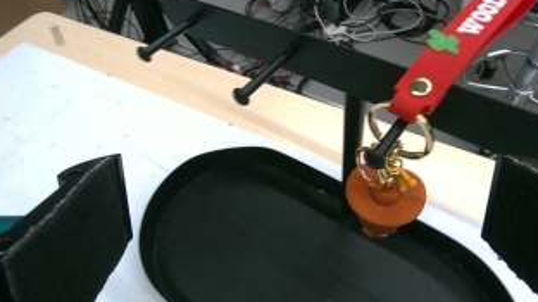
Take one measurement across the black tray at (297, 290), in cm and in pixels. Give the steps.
Actual span ≈ 25.9 cm
Opposite edges: (142, 251), (476, 257)
Apparent span = √((476 - 142)² + (257 - 251)²) = 334 px
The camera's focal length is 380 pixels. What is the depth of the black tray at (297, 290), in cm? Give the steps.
Distance = focal length · actual span / apparent span = 380 · 25.9 / 334 = 29.5 cm
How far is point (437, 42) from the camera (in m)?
0.149
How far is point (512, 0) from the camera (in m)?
0.155
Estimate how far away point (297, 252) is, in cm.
31.2
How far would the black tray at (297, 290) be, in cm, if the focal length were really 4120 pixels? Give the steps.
Distance = focal length · actual span / apparent span = 4120 · 25.9 / 334 = 319.5 cm
